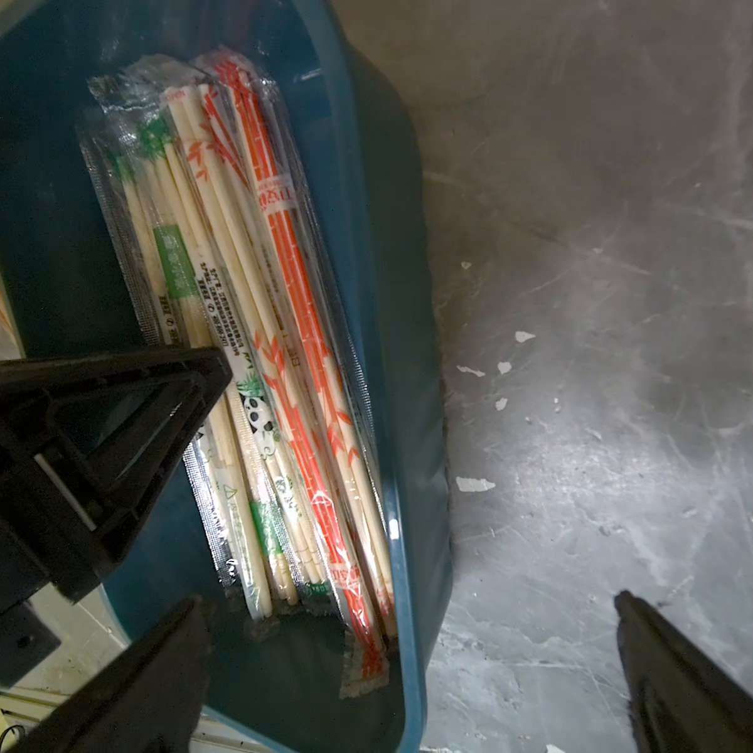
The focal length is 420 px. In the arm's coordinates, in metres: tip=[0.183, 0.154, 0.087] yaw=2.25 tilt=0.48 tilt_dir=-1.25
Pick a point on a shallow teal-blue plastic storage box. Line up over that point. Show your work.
Shallow teal-blue plastic storage box: pixel (53, 42)
Spot straight below the gripper: (491, 456)
Offset right in the image: about -0.137 m
Offset up in the image: about 0.131 m
Image right, in the arm's axes = (cos(yaw), sin(yaw)) = (cos(2.25), sin(2.25)) = (-0.628, 0.778)
Image up, in the arm's axes = (-sin(yaw), cos(yaw)) = (-0.778, -0.628)
Move = offset right * image right + offset up * image up = -0.137 * (-0.628, 0.778) + 0.131 * (-0.778, -0.628) = (-0.016, -0.189) m
Goal = tip + move = (0.183, 0.154) + (-0.016, -0.189) = (0.167, -0.035) m
Length of the move = sqrt((-0.016)^2 + (-0.189)^2) = 0.190 m
Already lined up (within 0.02 m)? 0.190 >= 0.02, so no
